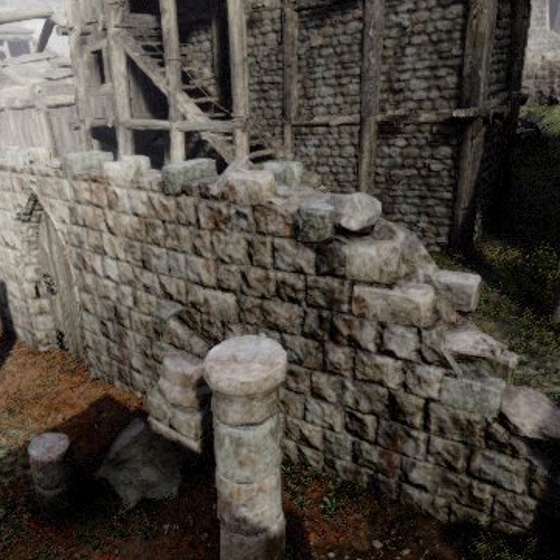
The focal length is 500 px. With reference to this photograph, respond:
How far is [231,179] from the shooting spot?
242 inches

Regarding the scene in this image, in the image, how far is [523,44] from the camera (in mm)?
15871

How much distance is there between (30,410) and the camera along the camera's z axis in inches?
340

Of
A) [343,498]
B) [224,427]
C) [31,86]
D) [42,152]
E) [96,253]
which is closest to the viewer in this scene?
[224,427]

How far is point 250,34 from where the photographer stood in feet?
49.0

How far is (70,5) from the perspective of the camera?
617 inches

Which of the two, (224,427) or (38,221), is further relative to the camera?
(38,221)

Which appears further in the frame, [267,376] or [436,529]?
[436,529]

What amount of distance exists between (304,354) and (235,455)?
2893 millimetres

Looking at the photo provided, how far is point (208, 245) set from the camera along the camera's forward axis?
22.0 ft

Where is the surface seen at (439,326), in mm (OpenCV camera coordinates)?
(1618, 513, 5465)

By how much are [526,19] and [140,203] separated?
532 inches

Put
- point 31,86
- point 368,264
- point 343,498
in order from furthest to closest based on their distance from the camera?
point 31,86 > point 343,498 > point 368,264

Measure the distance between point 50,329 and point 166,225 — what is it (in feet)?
17.5

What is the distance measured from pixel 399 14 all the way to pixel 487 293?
689cm

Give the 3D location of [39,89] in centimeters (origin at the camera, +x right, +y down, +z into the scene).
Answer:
(-967, -760, 1927)

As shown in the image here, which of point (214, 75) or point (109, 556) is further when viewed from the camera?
point (214, 75)

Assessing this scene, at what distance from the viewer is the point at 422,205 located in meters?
13.6

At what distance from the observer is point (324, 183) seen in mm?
14970

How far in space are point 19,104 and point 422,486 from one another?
2058 cm

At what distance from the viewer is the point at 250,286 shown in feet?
21.3

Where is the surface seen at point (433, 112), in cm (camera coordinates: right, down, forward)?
(353, -392, 1290)

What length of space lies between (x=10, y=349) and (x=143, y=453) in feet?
19.3
